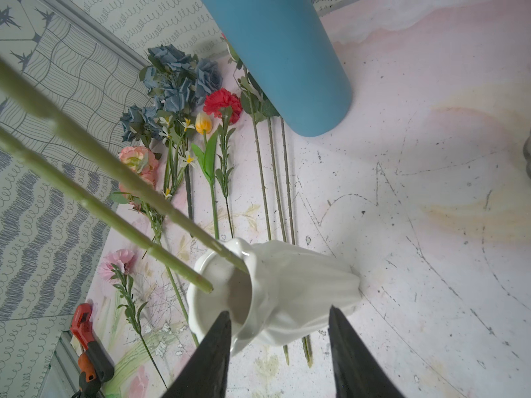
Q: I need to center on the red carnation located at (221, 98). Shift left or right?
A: left
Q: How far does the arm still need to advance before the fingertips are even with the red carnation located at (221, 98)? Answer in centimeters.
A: 36.2 centimeters
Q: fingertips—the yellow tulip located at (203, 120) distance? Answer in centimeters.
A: 43.4 centimeters
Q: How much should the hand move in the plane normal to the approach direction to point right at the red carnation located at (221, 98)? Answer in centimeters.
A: left by 10.2 centimeters; up by 5.4 centimeters
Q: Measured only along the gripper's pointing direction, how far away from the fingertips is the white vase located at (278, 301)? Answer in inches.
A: 0.6 inches
